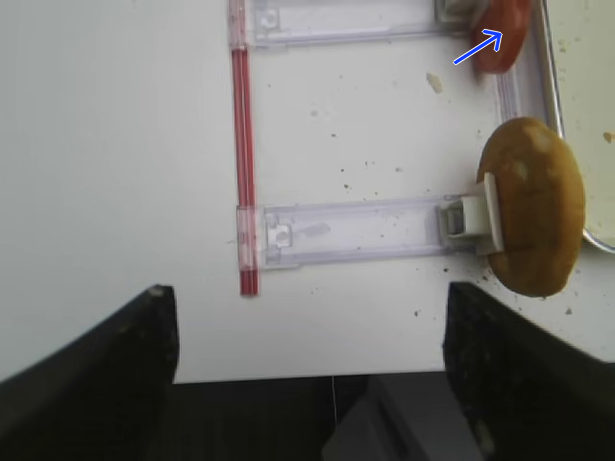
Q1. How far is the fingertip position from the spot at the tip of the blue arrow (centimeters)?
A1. 20.8cm.

